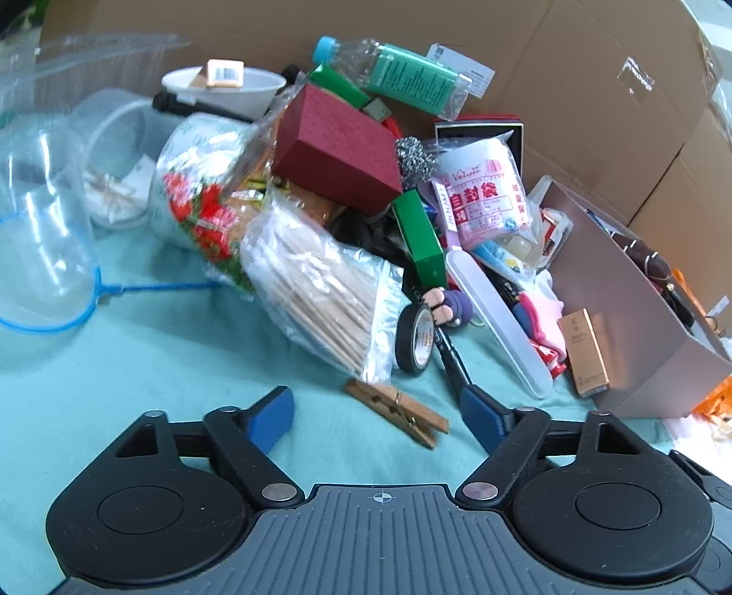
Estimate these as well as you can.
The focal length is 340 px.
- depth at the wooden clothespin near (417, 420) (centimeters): 17.8
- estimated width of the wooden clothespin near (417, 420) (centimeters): 1.7
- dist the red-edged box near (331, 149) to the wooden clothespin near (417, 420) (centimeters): 16.1
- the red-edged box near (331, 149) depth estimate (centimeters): 18.5
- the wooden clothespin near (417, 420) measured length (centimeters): 5.4
